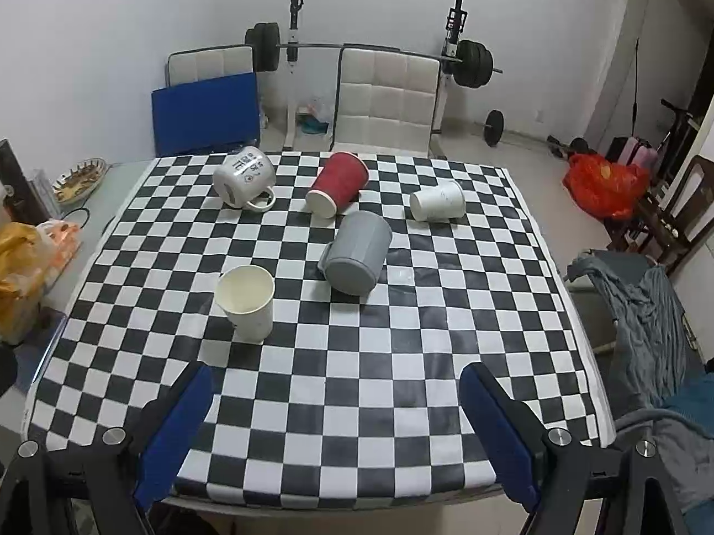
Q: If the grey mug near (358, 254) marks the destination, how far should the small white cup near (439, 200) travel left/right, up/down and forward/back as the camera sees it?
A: 15.1 cm to the left; 10.0 cm down; 12.1 cm back
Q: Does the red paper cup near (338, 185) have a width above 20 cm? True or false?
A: false
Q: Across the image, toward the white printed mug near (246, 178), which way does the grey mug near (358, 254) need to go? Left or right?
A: left
